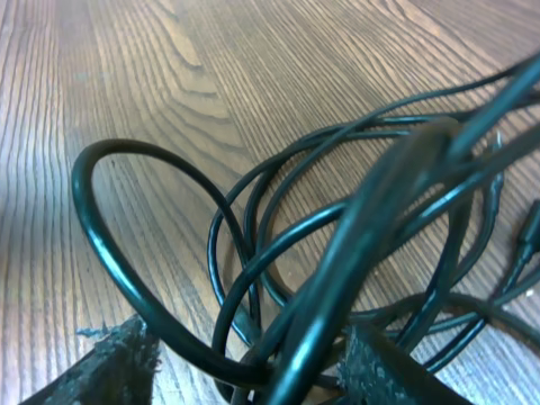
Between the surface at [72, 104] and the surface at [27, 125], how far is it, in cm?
4.2 cm.
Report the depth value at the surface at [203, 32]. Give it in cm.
31.3 cm.
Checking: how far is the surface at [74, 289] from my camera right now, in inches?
8.0 in.
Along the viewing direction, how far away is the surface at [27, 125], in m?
0.296 m.
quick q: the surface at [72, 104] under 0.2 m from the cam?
No.
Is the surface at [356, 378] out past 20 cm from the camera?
No.
